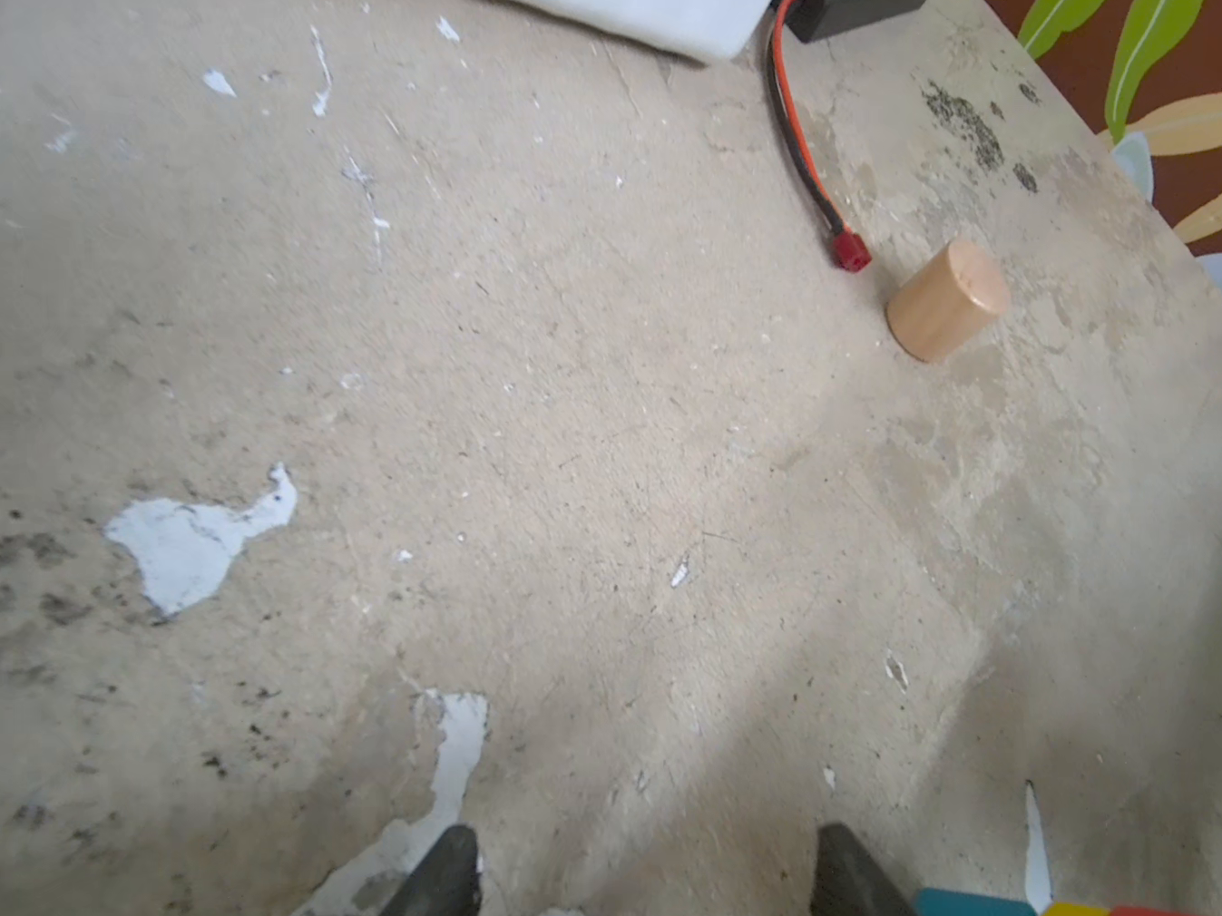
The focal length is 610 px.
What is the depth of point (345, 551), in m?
0.12
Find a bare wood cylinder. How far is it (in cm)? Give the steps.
Position in the image: (951, 302)
Edges: (919, 270), (975, 333)
Apparent span = √((975 − 919)² + (333 − 270)²) = 84 px
True span ≈ 2.8 cm
Depth = focal length × true span ÷ apparent span = 610 × 2.8 ÷ 84 = 20.3 cm
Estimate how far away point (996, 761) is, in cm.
17.7
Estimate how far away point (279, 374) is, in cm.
13.1
